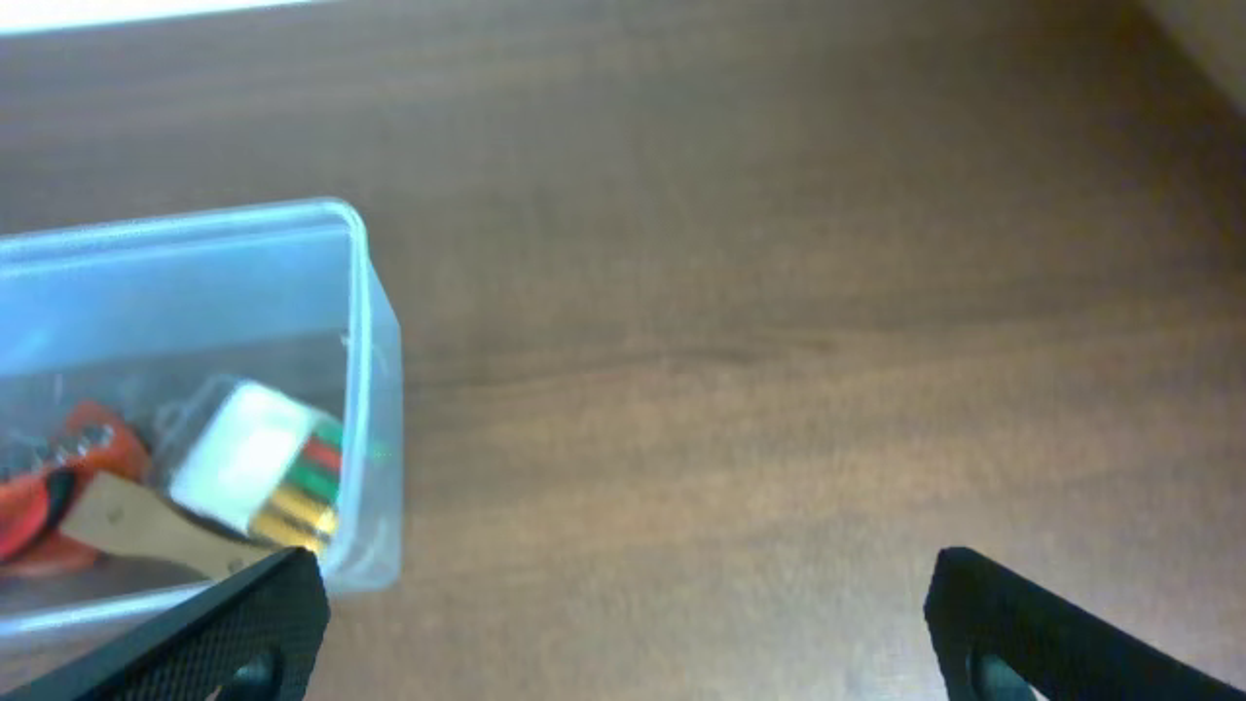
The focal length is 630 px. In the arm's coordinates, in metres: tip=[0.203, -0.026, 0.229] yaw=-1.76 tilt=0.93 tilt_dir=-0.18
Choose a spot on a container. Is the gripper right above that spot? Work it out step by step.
Container: pixel (162, 304)
Where the gripper would land: (619, 661)
Error right in the image ≈ -0.259 m
Error up in the image ≈ 0.173 m
Image right, in the arm's axes = (cos(yaw), sin(yaw)) = (cos(-1.76), sin(-1.76)) = (-0.188, -0.982)
Image up, in the arm's axes = (-sin(yaw), cos(yaw)) = (0.982, -0.188)
Move = error right × image right + error up × image up = -0.259 × (-0.188, -0.982) + 0.173 × (0.982, -0.188) = (0.219, 0.222) m
Goal = tip + move = (0.203, -0.026) + (0.219, 0.222) = (0.422, 0.196) m
Length of the move = √(0.219² + 0.222²) = 0.312 m
Lined up (within 0.02 m)? 0.312 ≥ 0.02, so no
